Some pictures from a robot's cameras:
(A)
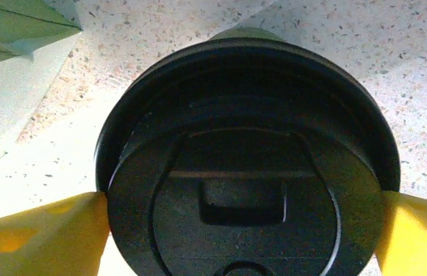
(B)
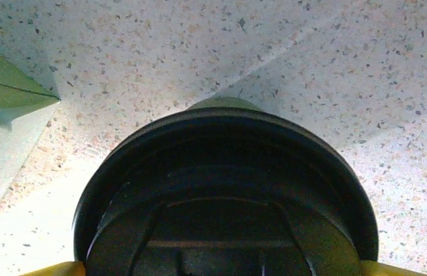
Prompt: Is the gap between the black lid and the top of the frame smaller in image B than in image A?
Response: No

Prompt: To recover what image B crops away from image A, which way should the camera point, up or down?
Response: Down

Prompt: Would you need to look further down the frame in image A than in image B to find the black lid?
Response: No

